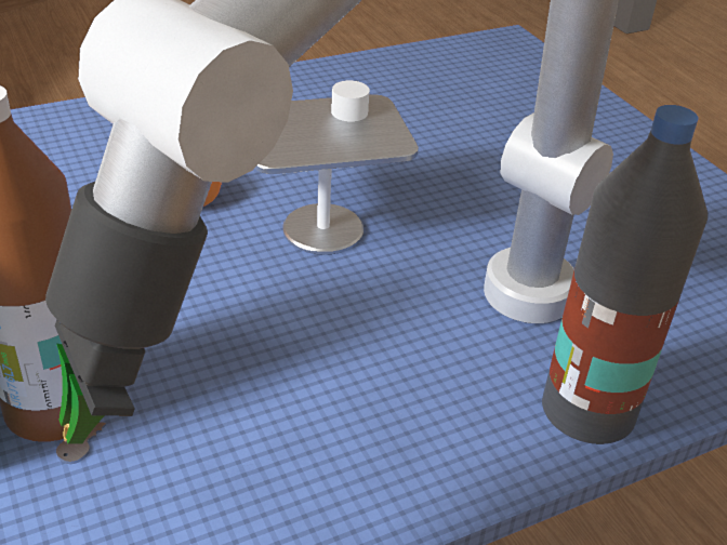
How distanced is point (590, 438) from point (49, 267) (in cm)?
48.3

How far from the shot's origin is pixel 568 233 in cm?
91.3

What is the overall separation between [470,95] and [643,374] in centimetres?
65.4

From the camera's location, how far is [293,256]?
101.8cm

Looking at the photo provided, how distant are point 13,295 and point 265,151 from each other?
1.044 ft

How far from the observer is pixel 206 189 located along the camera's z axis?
18.84 inches

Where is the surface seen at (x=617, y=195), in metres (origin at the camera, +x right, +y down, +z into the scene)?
(0.192, -0.058, 0.695)

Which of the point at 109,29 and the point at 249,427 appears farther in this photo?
the point at 249,427

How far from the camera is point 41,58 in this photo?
8.813 ft

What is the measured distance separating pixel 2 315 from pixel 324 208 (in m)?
0.410

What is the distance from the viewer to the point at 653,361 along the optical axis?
78.0cm

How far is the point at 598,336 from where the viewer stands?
75.6cm

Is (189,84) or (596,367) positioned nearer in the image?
(189,84)

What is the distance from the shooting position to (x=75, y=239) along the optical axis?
0.470 metres

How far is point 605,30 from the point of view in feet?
2.503

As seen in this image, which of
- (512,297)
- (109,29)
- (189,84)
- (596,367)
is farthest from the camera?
(512,297)

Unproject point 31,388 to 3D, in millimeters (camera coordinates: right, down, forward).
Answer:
(-272, 95, 757)
